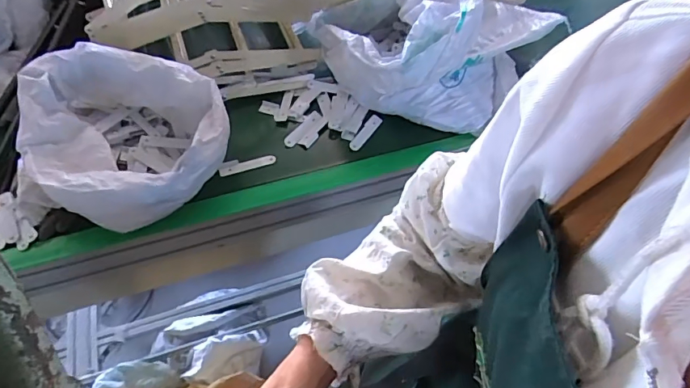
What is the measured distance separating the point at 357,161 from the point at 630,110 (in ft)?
1.98

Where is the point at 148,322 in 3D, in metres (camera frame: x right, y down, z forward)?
(-0.581, 0.381, 1.332)

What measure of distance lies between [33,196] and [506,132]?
67.0 centimetres

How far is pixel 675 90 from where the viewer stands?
18.8 centimetres

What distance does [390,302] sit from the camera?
1.285ft

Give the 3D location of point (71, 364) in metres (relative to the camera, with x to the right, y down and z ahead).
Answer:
(-0.766, 0.476, 1.264)

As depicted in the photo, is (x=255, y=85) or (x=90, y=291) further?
(x=255, y=85)

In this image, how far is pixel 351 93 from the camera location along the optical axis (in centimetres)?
86.7

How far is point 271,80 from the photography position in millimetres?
916

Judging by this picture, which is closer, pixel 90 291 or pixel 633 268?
pixel 633 268

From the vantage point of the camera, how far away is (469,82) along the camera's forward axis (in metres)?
0.83

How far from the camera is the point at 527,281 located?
0.839 feet

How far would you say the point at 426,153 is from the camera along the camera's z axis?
80.5 cm

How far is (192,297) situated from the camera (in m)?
1.47

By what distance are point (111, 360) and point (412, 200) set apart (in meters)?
1.23

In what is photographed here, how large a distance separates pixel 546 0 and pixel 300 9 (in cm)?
75.6

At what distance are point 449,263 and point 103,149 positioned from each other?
55.9cm

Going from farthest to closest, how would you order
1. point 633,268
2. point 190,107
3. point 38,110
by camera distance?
1. point 190,107
2. point 38,110
3. point 633,268

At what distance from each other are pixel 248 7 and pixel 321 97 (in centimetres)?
22.5

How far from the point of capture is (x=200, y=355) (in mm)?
1229

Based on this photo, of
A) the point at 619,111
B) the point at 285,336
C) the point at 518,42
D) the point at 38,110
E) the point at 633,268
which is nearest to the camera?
the point at 633,268

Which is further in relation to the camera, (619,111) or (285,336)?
(285,336)

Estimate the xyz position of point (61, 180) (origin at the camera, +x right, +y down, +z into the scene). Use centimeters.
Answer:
(-39.9, -1.9, 63.5)
